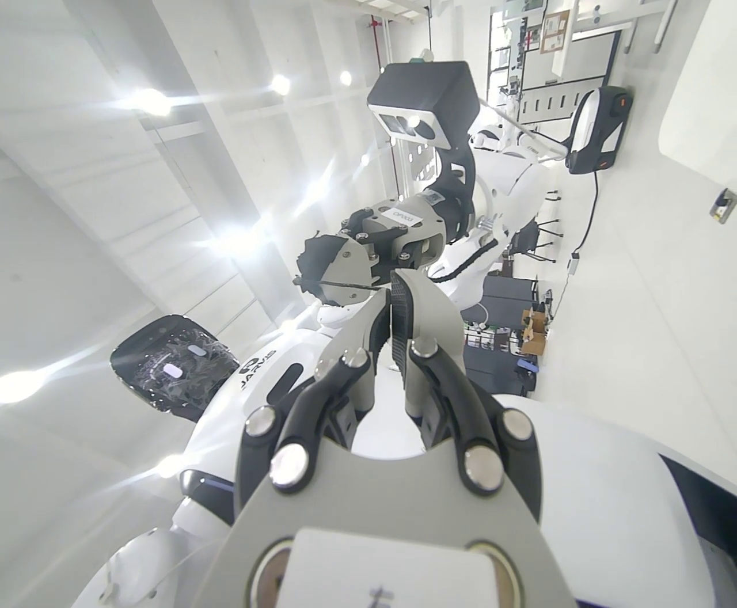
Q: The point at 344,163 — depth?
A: 5877 mm
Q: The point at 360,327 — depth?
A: 100 mm
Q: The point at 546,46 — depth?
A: 2114 mm
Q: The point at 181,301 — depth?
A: 3740 mm
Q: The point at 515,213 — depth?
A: 259 mm
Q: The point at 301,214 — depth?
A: 5112 mm
